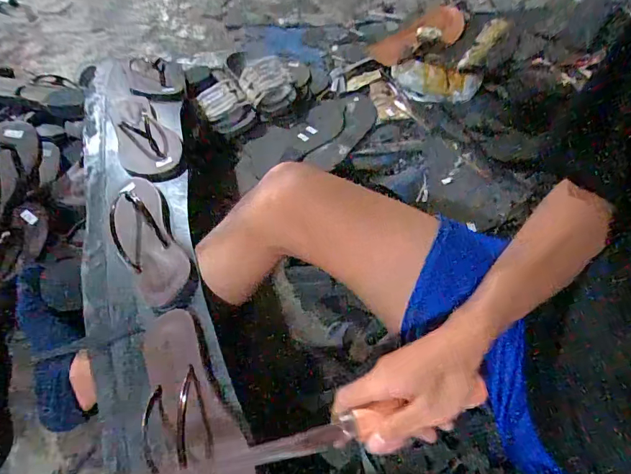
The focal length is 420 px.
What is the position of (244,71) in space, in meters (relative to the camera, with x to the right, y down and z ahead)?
(-0.152, -0.359, 0.909)

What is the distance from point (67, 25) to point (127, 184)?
73.3cm

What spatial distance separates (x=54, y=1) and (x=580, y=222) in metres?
1.37

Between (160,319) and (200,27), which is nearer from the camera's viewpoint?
(160,319)

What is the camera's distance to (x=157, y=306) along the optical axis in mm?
495

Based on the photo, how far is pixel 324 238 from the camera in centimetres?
49.6

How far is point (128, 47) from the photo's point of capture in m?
1.10

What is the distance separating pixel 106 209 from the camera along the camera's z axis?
2.030 ft

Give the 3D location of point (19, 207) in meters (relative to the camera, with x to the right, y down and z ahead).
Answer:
(-0.431, -0.043, 0.627)

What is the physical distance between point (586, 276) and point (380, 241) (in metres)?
0.21

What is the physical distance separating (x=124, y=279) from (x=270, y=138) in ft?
1.41

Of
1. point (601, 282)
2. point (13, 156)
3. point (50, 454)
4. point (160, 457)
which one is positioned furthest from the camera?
point (13, 156)

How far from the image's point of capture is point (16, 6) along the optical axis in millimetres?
1140

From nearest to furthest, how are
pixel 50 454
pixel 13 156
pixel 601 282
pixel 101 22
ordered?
pixel 601 282 < pixel 50 454 < pixel 13 156 < pixel 101 22

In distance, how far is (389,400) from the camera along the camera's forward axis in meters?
0.34

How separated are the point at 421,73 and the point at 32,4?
104.7 centimetres

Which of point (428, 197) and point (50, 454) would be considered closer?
point (50, 454)

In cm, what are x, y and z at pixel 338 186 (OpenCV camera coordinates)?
(2.9, -6.0, 50.0)

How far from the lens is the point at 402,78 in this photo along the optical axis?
91.1cm

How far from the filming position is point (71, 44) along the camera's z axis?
106.9cm

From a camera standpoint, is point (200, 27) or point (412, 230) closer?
point (412, 230)

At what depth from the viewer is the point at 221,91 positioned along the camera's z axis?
87.6 centimetres

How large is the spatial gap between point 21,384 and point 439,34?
0.98 meters
